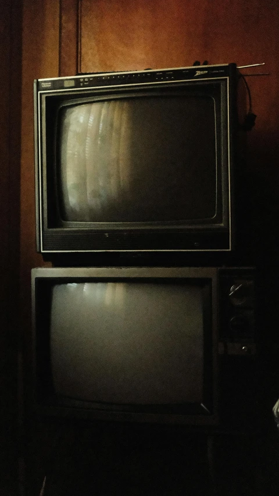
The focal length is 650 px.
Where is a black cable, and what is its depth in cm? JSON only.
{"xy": [250, 113], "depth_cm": 167.6}
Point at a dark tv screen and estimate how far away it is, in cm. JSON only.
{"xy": [139, 159], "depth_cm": 155.3}
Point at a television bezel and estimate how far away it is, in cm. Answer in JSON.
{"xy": [123, 229], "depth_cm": 154.6}
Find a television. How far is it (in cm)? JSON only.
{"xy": [143, 343], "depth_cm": 150.0}
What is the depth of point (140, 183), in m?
1.553
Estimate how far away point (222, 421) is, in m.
1.419
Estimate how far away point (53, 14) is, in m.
1.993
